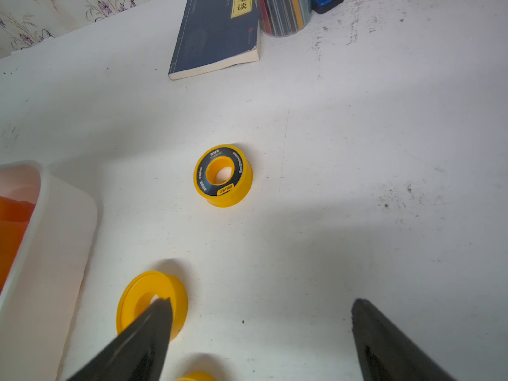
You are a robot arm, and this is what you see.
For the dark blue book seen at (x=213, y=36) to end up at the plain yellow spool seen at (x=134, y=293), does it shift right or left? left
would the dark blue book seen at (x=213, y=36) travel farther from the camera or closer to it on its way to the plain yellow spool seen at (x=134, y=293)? closer
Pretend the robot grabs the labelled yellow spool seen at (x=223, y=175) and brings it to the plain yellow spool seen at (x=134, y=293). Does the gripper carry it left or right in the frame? left
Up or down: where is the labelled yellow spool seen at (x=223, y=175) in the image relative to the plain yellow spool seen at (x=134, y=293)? up
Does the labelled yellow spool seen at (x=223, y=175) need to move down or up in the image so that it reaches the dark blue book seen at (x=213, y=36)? up
